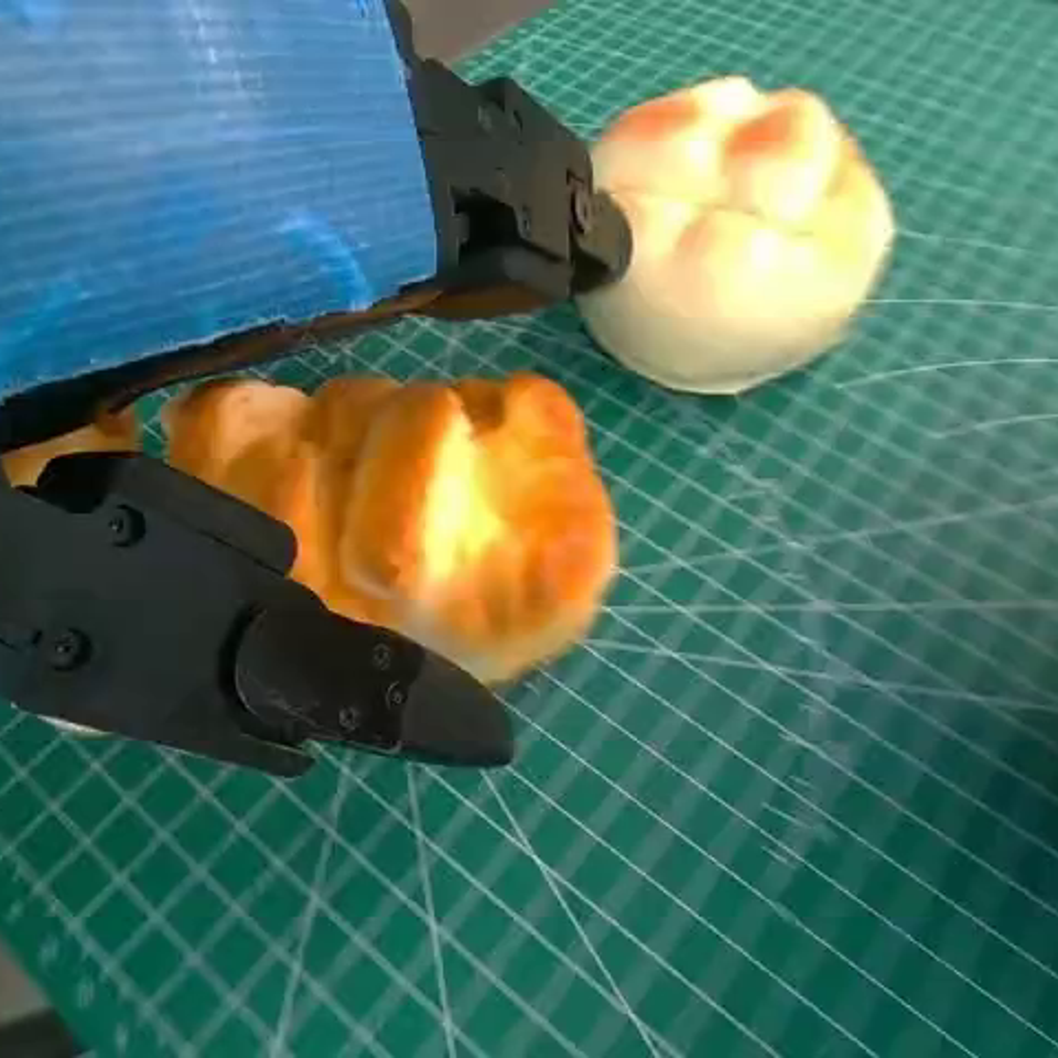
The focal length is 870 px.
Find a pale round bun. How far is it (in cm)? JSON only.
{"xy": [735, 232], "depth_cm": 17.0}
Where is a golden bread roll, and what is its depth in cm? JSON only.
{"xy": [417, 514], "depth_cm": 13.2}
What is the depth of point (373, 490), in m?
0.136
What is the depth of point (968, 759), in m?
0.148
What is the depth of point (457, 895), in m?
0.137
